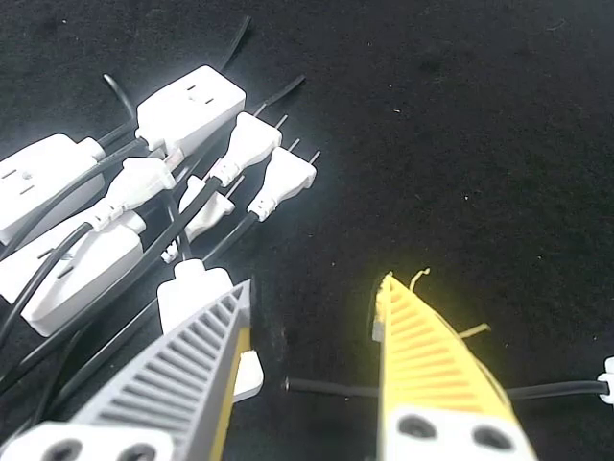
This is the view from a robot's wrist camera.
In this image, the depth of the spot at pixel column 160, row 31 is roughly 11 in.
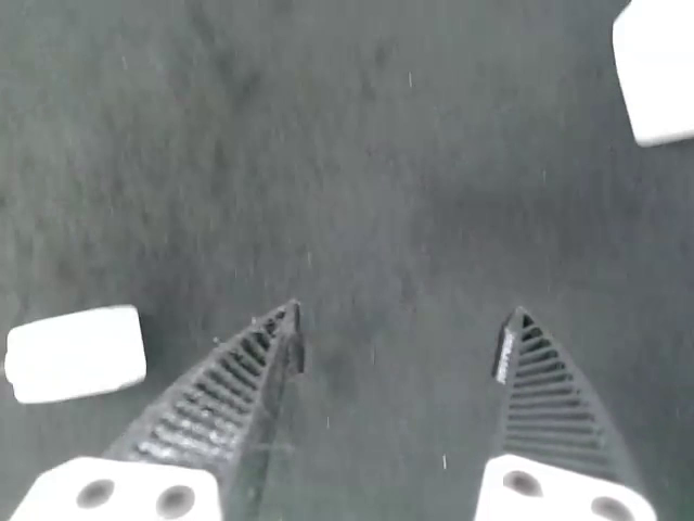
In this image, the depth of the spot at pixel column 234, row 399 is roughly 4 in.
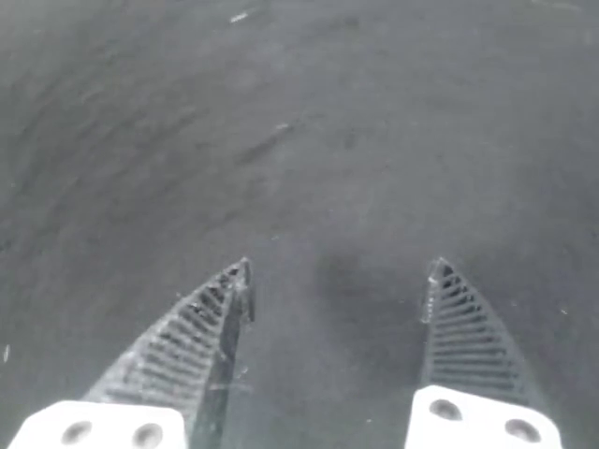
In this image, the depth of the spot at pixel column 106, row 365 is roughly 6 in.
